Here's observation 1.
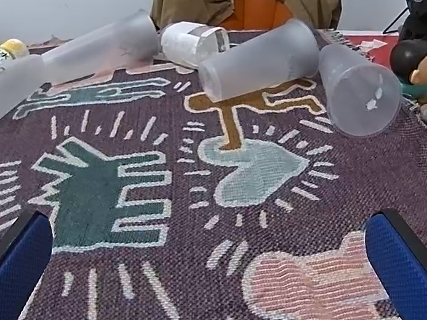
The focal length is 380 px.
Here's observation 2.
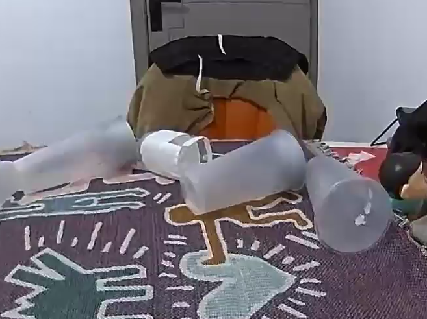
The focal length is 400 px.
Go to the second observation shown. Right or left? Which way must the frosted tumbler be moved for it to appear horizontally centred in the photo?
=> right
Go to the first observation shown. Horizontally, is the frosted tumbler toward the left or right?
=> right
